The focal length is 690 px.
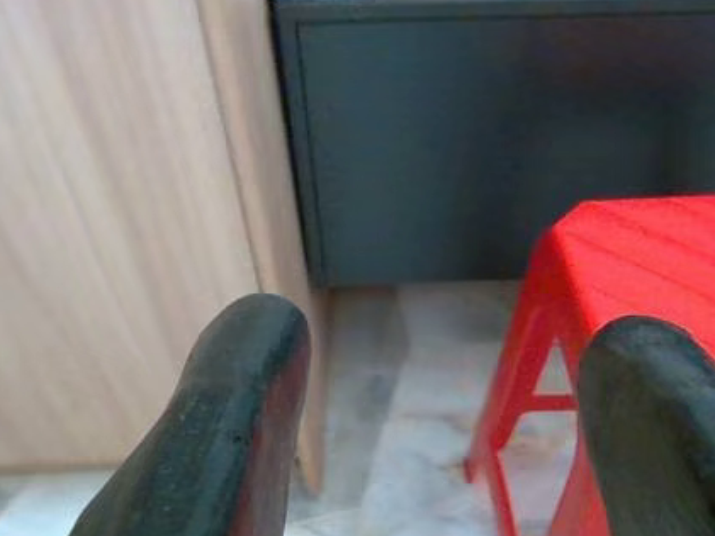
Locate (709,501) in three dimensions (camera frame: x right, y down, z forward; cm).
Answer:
(3.4, 2.3, 6.4)

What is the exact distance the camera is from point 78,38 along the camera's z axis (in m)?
0.472

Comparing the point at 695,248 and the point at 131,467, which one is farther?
the point at 695,248

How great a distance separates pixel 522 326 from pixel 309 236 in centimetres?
26.1

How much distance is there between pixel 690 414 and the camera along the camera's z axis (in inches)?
2.91

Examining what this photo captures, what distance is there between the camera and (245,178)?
54.2 centimetres

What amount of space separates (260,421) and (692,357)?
5.5 cm

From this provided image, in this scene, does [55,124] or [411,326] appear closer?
[55,124]

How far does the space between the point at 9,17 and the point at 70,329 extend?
288 millimetres

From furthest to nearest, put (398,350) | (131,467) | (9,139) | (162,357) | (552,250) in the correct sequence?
(398,350) → (162,357) → (552,250) → (9,139) → (131,467)

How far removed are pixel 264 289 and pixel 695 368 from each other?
546 mm

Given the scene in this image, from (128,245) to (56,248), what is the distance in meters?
0.061

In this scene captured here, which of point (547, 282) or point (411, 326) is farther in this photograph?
point (411, 326)

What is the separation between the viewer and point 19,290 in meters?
0.620

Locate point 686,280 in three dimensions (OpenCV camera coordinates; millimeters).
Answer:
(241, 9, 499)

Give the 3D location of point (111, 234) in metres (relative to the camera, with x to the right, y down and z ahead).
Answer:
(-0.200, -0.026, 0.576)

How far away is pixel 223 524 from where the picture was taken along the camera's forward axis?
0.203ft

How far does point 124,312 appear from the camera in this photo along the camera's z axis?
2.076ft

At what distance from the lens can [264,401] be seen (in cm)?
7.6

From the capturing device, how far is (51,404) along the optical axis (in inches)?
28.57

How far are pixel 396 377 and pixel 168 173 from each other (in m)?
0.592

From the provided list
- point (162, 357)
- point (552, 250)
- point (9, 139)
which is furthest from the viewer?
point (162, 357)

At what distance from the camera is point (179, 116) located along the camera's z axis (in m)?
0.504
